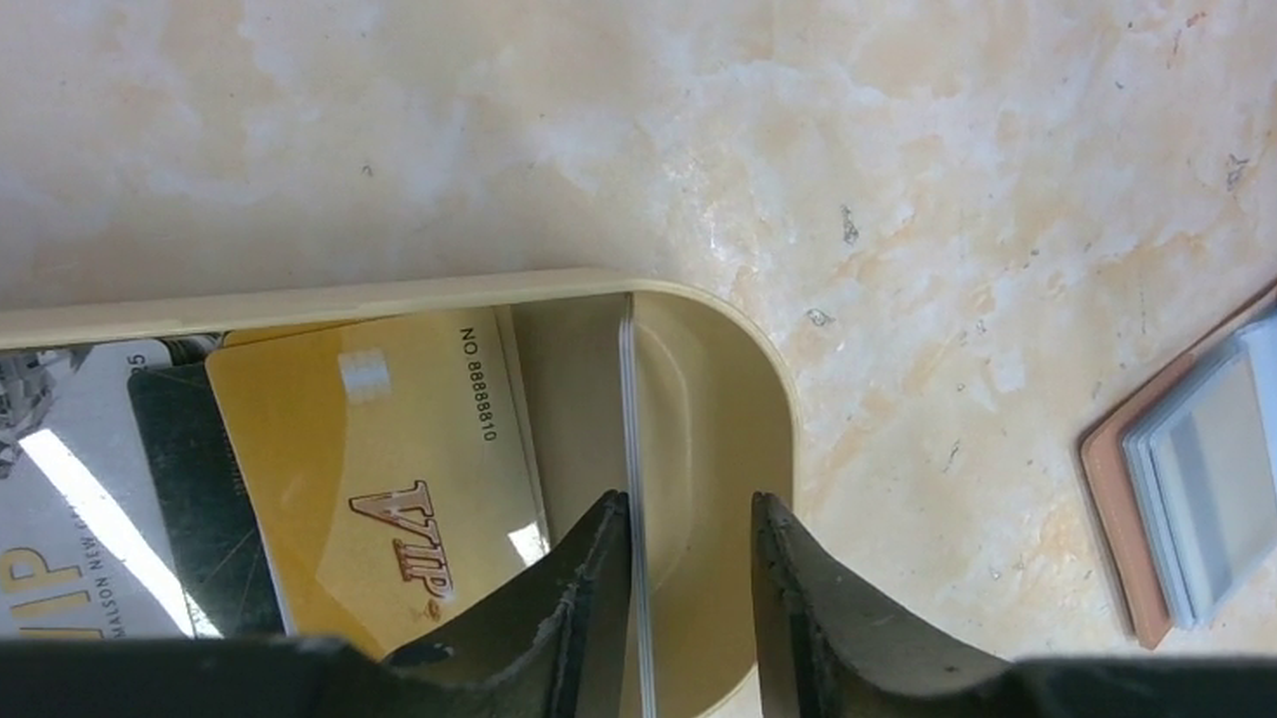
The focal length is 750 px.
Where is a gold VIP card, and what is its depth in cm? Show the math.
Position in the image: (373, 425)
Edges: (256, 514), (521, 446)
Span in the image = √((521 − 256)² + (514 − 446)²) = 274 px
Real span ≈ 5.3 cm
Depth = focal length × real span / span in the image = 750 × 5.3 / 274 = 14.5 cm
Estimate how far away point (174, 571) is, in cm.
14.4
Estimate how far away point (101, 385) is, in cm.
13.2
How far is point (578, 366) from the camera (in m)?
0.161
